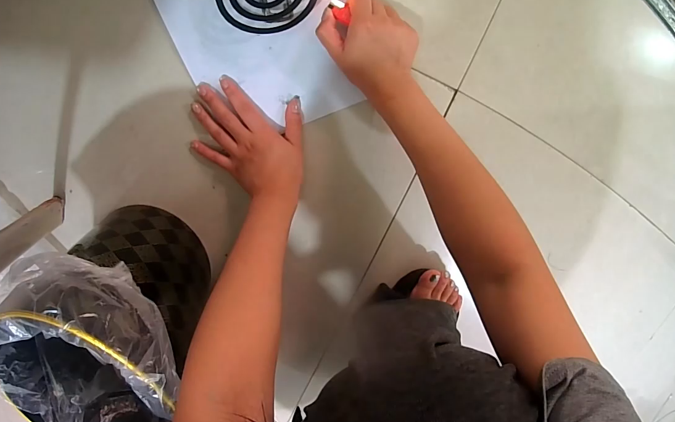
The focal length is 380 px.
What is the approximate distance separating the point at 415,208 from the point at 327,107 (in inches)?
6.90

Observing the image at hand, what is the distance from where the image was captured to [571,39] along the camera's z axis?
39.5 cm

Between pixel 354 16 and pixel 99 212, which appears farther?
pixel 99 212

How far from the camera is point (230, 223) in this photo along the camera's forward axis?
48.5cm

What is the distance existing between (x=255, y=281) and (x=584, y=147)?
1.565 feet

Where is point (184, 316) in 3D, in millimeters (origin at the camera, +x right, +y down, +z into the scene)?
(-160, 105, 357)

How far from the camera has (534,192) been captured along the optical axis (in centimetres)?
48.5

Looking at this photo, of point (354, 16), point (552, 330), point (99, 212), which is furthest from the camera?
point (99, 212)

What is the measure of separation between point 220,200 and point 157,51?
0.685 ft

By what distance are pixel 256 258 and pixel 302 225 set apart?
17.1cm

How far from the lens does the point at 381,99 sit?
0.38 m

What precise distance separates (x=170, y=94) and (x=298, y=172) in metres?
0.18

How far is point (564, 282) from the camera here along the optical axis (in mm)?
562

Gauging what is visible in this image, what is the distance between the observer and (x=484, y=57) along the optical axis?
409 millimetres

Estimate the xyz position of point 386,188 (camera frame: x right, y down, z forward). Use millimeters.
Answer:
(62, -29, 474)

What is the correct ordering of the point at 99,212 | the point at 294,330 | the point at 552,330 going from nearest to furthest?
1. the point at 552,330
2. the point at 99,212
3. the point at 294,330

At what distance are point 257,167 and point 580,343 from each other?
361 mm

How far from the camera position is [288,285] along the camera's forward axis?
54.6 centimetres

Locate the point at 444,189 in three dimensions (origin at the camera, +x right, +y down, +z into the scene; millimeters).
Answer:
(98, -21, 342)

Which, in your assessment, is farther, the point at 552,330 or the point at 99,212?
the point at 99,212

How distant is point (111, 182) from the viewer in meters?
0.44

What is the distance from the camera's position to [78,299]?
23.9 centimetres
